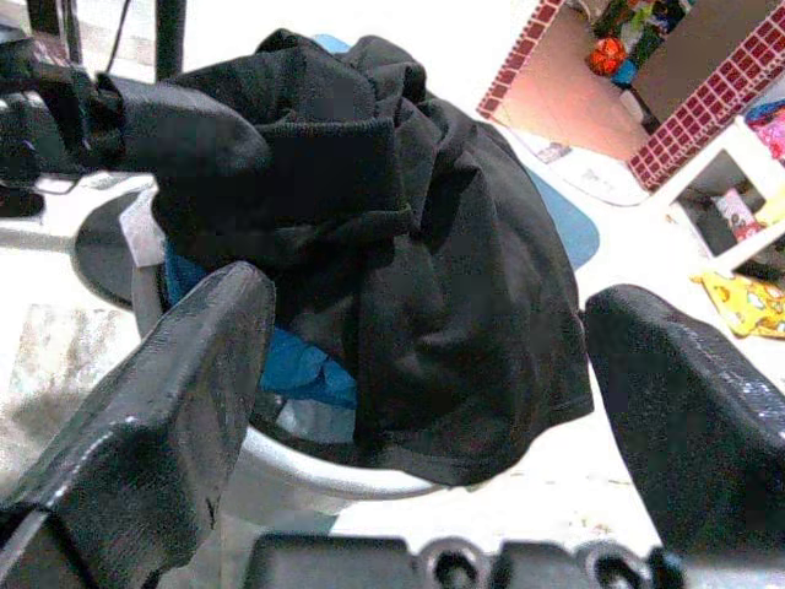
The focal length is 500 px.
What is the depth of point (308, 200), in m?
0.269
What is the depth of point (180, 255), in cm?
31.7
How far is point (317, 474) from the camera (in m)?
0.298
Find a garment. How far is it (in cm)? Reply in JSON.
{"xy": [396, 221], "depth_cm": 27.8}
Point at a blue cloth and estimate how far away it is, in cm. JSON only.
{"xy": [298, 371], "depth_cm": 33.4}
